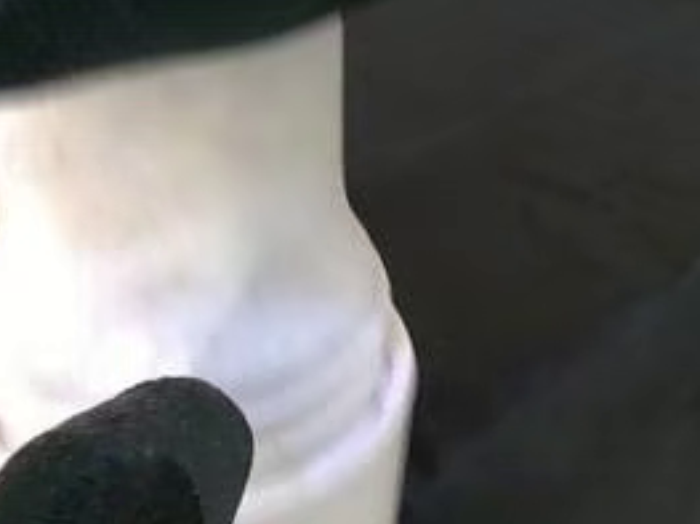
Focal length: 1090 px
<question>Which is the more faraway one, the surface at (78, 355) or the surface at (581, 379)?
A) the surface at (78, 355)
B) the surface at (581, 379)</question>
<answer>B) the surface at (581, 379)</answer>
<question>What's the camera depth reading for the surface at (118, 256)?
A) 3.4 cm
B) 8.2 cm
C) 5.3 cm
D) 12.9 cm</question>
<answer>D) 12.9 cm</answer>
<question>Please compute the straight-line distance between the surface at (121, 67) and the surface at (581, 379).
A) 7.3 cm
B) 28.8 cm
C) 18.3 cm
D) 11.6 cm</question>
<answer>C) 18.3 cm</answer>
